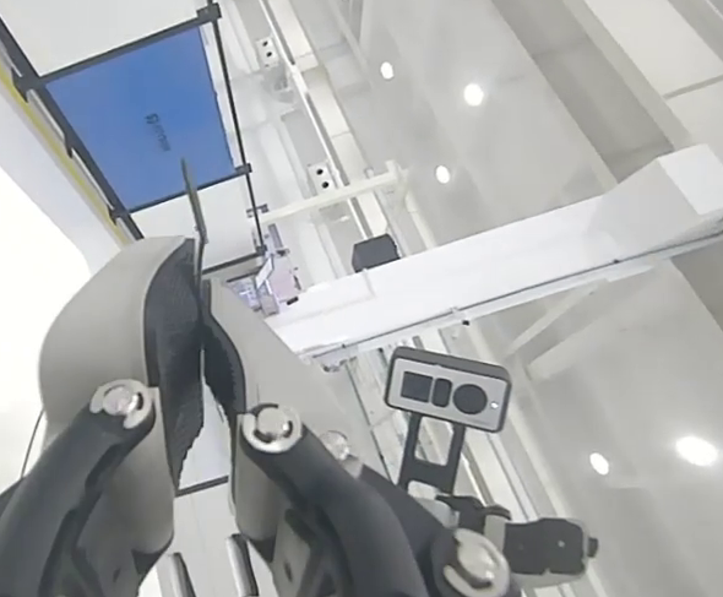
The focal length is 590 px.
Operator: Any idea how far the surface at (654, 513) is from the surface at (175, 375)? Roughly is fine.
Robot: It's about 4.9 metres.
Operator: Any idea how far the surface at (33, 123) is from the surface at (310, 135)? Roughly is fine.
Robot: It's about 3.5 metres.
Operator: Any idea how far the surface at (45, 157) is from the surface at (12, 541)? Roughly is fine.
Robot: It's about 2.8 metres.
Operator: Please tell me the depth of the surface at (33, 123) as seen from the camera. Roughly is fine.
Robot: The depth is 2.3 metres.
